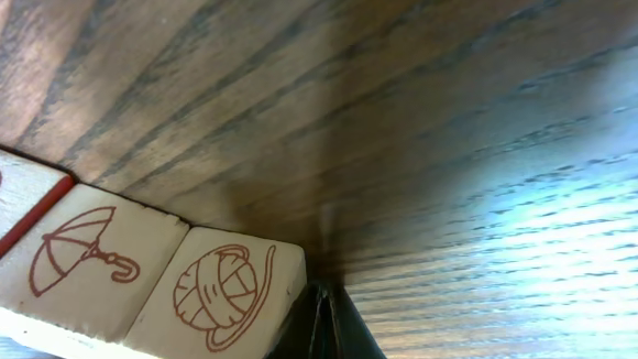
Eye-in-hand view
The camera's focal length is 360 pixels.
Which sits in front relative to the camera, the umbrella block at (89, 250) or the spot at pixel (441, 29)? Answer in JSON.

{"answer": "spot at pixel (441, 29)"}

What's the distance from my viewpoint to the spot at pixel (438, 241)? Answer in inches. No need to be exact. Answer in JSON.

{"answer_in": 3}

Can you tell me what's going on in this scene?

A row of pale blocks with reddish-brown line drawings sits at the lower left on a dark, grainy wooden surface. The drawings include an umbrella and a ball of yarn. A black pointed shape pokes in from the bottom edge, and bright light reflects off the wood on the right.

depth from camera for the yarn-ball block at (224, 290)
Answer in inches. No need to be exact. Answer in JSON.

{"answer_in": 3}

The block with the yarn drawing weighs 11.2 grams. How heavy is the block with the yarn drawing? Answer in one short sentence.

It weighs 11.2 grams.

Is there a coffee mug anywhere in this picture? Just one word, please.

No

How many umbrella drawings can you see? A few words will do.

Just one umbrella

